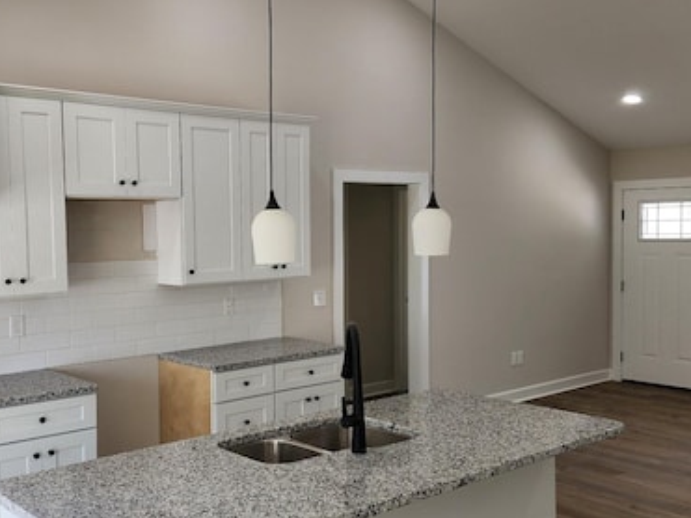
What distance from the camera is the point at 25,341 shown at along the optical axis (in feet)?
13.1

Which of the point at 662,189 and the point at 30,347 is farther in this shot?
the point at 662,189

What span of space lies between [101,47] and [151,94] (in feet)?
1.31

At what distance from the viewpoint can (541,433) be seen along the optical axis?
2.85 metres

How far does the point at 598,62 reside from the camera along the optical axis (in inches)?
254

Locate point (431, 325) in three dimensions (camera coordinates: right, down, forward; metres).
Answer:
(0.67, 0.53, 6.42)

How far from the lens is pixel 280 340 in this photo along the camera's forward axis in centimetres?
520

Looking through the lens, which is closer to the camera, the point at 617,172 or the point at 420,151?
the point at 420,151

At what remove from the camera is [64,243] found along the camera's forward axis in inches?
150

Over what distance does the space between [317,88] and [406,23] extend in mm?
1139

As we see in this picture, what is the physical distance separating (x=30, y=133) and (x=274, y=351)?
1952 millimetres

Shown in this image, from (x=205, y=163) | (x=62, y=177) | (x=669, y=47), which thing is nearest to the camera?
(x=62, y=177)

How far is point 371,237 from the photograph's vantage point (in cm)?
725

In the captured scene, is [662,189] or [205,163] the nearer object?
[205,163]

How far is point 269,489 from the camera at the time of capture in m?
2.18

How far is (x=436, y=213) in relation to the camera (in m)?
2.98

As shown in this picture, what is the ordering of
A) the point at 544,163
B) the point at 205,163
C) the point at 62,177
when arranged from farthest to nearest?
1. the point at 544,163
2. the point at 205,163
3. the point at 62,177

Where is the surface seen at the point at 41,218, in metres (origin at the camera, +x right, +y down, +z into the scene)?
(-1.50, -0.20, 3.72)

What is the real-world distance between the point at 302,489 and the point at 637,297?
6.80 m

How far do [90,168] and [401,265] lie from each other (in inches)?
152

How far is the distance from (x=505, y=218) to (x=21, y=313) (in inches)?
174

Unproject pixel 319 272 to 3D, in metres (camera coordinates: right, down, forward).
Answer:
(-0.19, 0.10, 5.62)

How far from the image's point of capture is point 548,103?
748 centimetres
